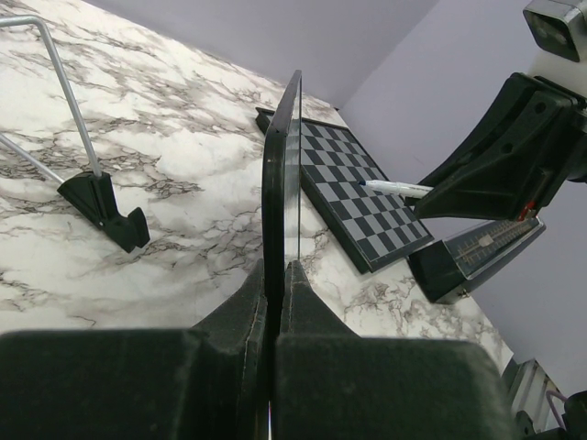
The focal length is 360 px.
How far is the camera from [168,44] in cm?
56.1

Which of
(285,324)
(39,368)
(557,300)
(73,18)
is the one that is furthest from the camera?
(557,300)

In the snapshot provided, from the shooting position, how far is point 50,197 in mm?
279

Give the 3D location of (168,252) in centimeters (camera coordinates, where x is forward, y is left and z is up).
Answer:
(31.9, 11.4, -2.5)

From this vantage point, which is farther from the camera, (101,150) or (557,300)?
(557,300)

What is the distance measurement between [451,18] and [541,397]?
79.5 centimetres

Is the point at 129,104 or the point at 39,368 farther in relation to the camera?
the point at 129,104

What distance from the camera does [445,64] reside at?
2.636 feet

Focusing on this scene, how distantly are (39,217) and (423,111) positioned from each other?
31.46 inches

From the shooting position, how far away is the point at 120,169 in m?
0.34

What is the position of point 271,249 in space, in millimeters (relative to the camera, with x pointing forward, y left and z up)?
(100, 7, -7)

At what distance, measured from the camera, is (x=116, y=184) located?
32.8cm

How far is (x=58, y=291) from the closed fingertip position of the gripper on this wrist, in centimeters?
18.1

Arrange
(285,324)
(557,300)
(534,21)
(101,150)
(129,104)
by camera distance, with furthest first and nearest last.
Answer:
(557,300) > (129,104) > (101,150) > (534,21) > (285,324)

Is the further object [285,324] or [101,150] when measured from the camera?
[101,150]

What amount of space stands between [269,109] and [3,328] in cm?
48.2

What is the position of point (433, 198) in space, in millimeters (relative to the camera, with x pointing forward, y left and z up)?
(284, -109, 20)

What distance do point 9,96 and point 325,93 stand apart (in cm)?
70.7

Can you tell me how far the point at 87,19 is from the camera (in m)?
0.46

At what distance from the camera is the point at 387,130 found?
2.949ft

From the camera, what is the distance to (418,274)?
0.62 meters

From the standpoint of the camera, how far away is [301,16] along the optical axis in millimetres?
687

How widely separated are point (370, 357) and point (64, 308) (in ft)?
0.87

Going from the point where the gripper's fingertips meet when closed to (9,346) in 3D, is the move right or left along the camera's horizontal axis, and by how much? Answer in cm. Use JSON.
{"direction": "left", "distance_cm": 2.0}

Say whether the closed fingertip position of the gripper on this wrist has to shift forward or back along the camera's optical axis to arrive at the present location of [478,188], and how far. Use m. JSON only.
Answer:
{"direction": "forward", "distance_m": 0.134}

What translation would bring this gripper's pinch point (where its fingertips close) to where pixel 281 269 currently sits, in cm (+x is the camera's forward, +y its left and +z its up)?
(-4.4, -0.2, 0.5)

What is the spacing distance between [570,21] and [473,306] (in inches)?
23.35
